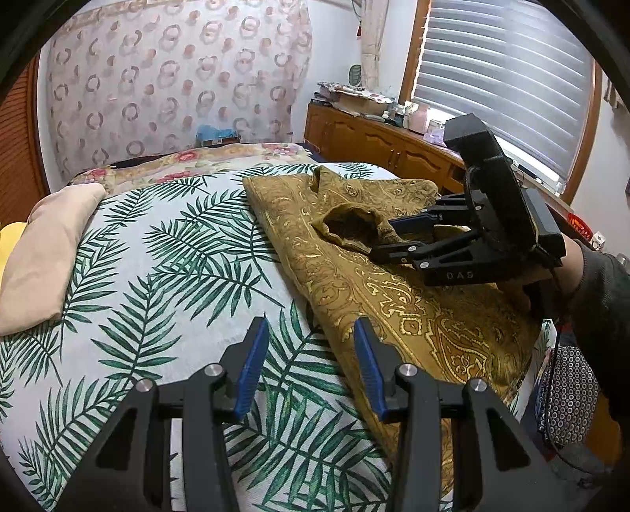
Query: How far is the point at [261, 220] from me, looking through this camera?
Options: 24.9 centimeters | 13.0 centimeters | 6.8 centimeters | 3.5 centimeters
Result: 24.9 centimeters
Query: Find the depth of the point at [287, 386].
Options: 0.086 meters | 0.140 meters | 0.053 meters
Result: 0.140 meters
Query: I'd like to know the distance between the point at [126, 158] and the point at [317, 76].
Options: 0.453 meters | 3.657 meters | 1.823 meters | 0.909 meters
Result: 1.823 meters
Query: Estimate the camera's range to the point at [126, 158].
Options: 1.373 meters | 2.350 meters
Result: 1.373 meters
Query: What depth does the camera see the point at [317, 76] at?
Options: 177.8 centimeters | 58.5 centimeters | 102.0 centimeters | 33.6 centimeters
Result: 177.8 centimeters
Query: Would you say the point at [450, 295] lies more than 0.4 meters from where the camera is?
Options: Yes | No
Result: No
